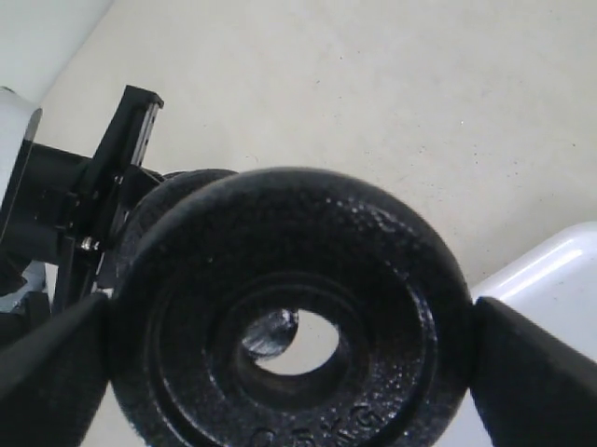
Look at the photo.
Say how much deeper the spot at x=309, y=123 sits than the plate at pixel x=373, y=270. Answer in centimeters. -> 33.5 centimetres farther.
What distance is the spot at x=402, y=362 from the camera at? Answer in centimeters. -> It's 10.0 centimetres away.
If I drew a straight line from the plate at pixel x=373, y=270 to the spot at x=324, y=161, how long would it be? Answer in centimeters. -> Roughly 31.2 centimetres in a straight line.
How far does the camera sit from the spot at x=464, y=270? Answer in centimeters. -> Estimated at 29.9 centimetres.
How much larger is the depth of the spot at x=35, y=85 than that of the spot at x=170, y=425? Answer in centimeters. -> My estimate is 78.3 centimetres.
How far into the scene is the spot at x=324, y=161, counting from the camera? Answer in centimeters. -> I'd estimate 40.4 centimetres.
